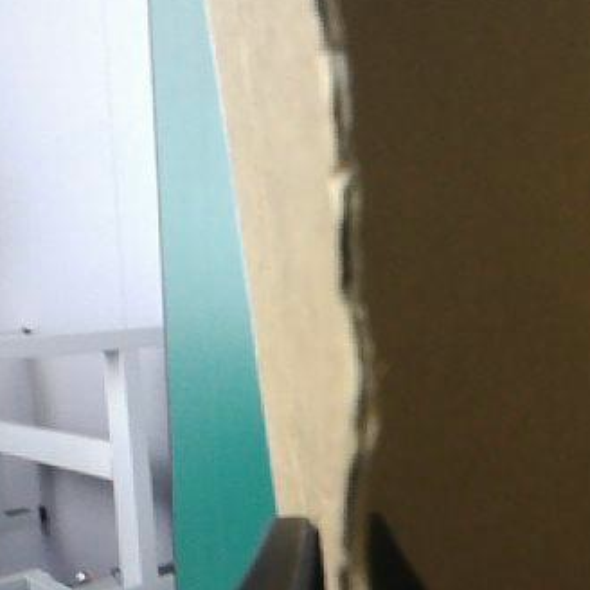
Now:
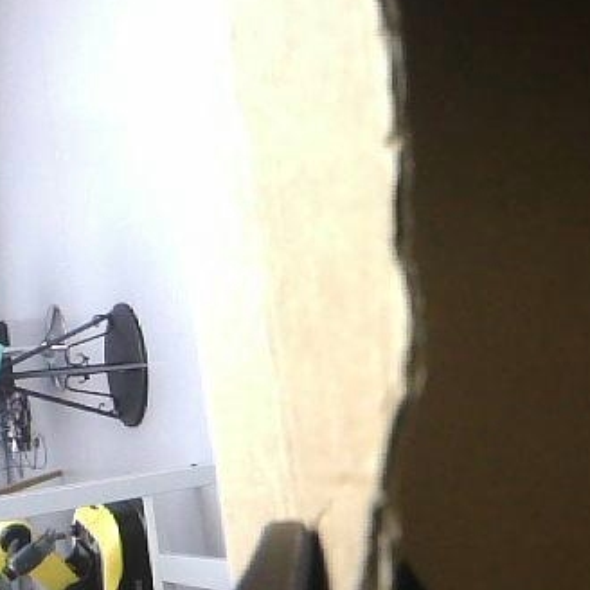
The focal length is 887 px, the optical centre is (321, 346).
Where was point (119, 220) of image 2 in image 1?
out of view
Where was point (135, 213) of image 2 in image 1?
out of view
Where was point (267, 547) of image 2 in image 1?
on the gripper
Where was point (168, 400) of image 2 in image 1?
out of view
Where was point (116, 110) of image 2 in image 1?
out of view
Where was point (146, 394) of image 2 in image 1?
out of view
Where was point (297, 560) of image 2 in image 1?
on the gripper
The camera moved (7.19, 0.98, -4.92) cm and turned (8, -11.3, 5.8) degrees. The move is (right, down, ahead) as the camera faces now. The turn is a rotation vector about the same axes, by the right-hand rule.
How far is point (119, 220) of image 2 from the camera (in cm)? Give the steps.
In image 1: out of view, so can't triangulate
Estimated depth: about 343.3 cm
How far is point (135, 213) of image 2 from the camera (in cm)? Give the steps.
In image 1: out of view, so can't triangulate
Estimated depth: about 330.5 cm
